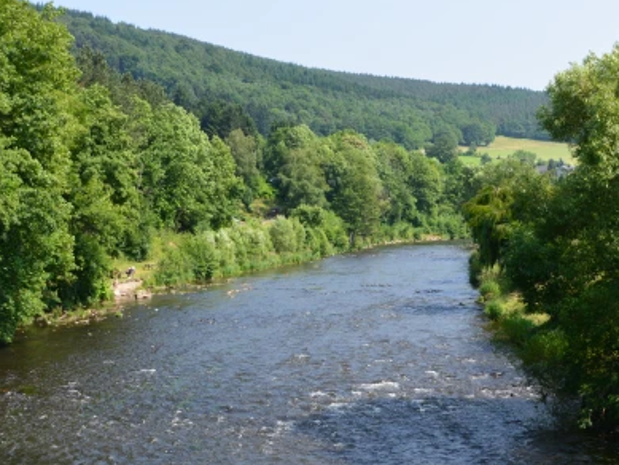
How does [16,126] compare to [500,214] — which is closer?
[16,126]

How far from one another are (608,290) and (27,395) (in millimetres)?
21448

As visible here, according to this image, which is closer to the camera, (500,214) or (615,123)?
(615,123)

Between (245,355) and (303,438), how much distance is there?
12.0m

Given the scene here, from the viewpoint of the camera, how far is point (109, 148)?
57.4 m

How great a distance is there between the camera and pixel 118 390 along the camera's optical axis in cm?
3238

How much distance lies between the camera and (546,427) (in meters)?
27.2

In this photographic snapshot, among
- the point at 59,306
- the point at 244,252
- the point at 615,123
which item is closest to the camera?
the point at 615,123

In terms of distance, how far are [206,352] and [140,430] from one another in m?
11.5

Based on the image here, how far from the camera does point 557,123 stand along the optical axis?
2823cm

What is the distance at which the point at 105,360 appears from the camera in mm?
37664

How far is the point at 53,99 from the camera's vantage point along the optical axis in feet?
143

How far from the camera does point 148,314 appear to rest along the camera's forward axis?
50598 mm

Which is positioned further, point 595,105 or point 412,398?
point 412,398

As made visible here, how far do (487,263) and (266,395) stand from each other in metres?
25.3

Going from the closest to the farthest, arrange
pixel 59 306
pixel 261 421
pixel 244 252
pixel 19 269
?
1. pixel 261 421
2. pixel 19 269
3. pixel 59 306
4. pixel 244 252

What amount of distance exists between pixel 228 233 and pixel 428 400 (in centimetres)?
4750

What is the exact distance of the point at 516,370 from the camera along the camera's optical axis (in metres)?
35.0

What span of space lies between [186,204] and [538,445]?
54184mm

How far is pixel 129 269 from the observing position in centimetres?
6325

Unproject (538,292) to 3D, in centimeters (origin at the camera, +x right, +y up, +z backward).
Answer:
(814, -212, -2894)

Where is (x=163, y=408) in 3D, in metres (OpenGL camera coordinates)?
(-5.24, -6.34, -30.03)

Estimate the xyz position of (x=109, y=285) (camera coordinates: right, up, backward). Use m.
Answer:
(-13.40, -3.63, -56.72)
